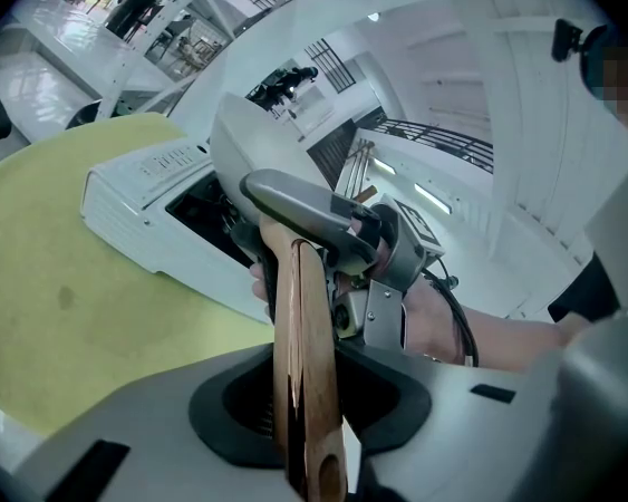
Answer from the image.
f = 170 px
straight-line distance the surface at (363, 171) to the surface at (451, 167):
6.5 feet
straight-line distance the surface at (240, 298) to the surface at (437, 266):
11.6 feet
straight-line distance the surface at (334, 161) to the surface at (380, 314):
14.7 feet
